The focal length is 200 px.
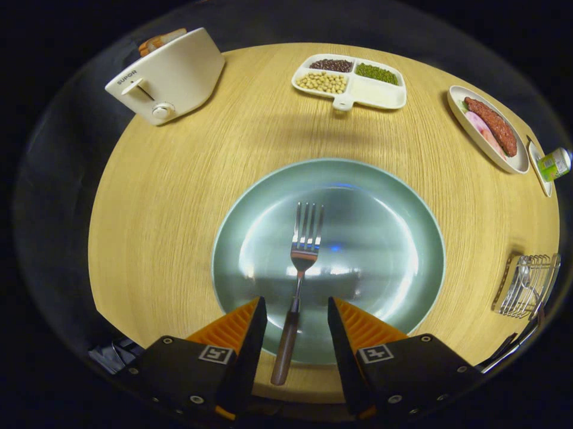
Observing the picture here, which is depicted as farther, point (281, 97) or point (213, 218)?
point (281, 97)

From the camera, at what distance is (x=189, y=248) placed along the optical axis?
0.208 m

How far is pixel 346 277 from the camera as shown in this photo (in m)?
0.166

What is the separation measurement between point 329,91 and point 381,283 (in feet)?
0.888

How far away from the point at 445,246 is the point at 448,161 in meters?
0.125

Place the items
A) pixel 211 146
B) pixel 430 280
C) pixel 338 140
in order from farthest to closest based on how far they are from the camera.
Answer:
1. pixel 211 146
2. pixel 338 140
3. pixel 430 280

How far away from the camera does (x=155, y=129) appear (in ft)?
0.856

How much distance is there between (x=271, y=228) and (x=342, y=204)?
0.233 feet

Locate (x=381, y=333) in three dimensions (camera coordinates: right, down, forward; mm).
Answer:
(52, 75, 79)

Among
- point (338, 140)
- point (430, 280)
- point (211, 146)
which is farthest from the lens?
point (211, 146)

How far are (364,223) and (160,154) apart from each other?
30.5cm

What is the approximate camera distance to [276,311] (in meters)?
0.168

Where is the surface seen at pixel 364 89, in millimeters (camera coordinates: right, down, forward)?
(106, -205, 203)

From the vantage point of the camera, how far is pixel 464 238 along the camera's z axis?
15.3cm

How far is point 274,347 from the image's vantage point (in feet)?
0.460

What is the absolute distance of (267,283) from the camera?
174 millimetres

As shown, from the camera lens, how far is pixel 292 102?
226 mm

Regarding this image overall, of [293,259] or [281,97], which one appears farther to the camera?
[281,97]

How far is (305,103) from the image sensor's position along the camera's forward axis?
0.222m

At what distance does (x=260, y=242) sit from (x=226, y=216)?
0.042m

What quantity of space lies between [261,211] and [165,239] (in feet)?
0.471

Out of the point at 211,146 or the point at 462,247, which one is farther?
the point at 211,146

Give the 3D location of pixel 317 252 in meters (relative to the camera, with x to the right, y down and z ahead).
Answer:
(0.028, 0.039, 0.173)
